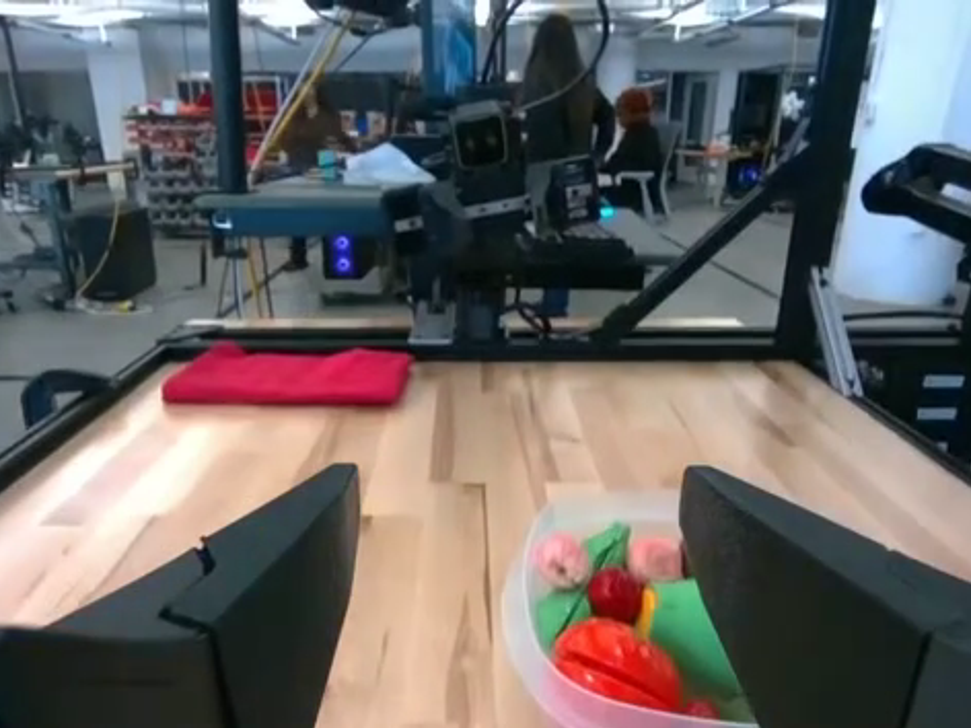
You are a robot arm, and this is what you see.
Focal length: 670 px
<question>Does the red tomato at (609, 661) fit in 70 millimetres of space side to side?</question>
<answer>yes</answer>
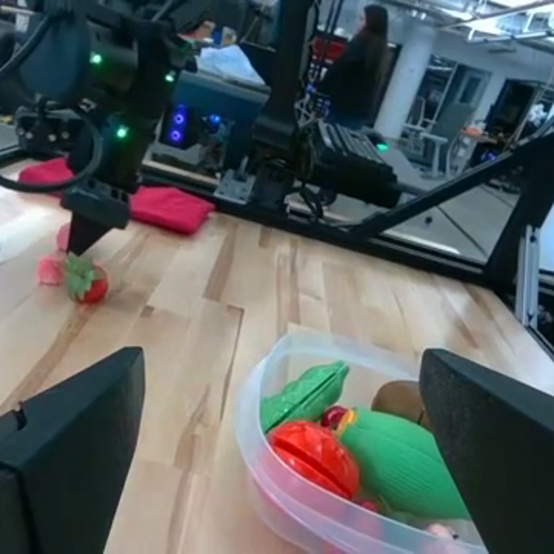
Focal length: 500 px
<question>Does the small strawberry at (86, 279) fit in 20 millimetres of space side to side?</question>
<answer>no</answer>
